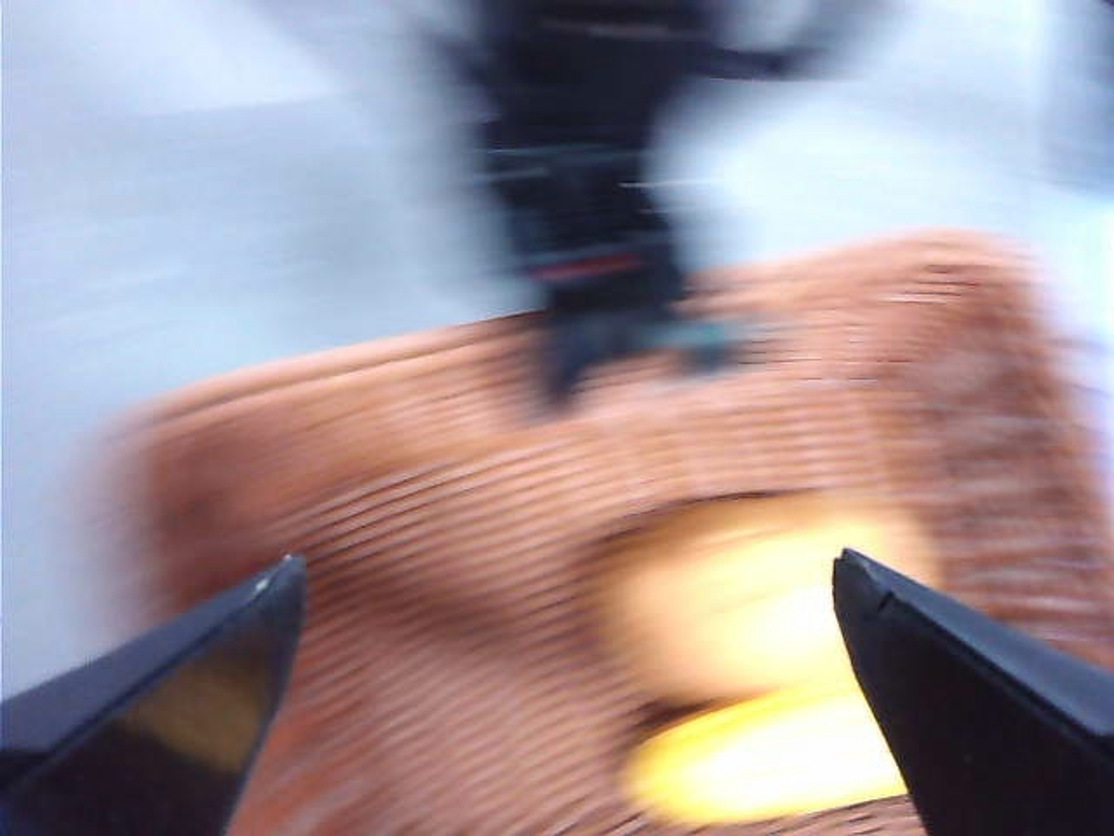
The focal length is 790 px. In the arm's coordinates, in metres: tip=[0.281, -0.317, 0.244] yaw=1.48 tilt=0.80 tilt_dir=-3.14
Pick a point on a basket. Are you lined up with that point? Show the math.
Basket: pixel (458, 704)
Where the gripper would land if lowered vertically: (614, 688)
Error right in the image ~ -0.052 m
Error up in the image ~ -0.005 m
Image right, in the arm's axes = (cos(yaw), sin(yaw)) = (cos(1.48), sin(1.48)) = (0.091, 0.996)
Image up, in the arm's axes = (-sin(yaw), cos(yaw)) = (-0.996, 0.091)
Move = error right * image right + error up * image up = -0.052 * (0.091, 0.996) + (-0.005) * (-0.996, 0.091) = (0.000, -0.052) m
New position = tip + move = (0.281, -0.317) + (0.000, -0.052) = (0.281, -0.369) m
Distance to move = sqrt(0.000**2 + (-0.052)**2) = 0.052 m
Lined up (within 0.02 m)? 0.052 >= 0.02, so no
